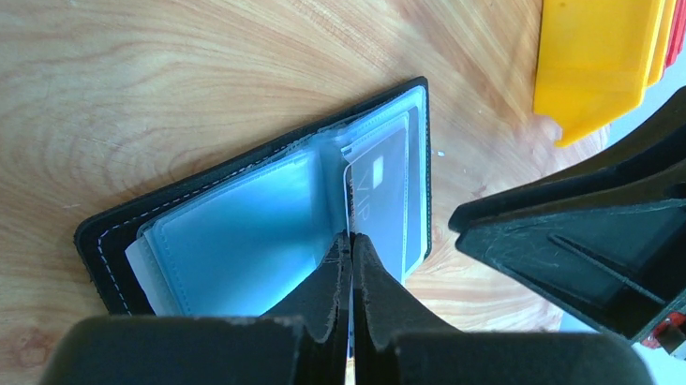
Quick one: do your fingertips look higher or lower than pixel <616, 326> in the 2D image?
higher

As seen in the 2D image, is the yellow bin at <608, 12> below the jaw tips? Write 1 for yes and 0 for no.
0

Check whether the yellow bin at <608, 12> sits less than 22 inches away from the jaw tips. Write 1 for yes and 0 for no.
1

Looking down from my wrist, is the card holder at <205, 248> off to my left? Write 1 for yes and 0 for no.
1

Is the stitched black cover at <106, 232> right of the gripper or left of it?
left

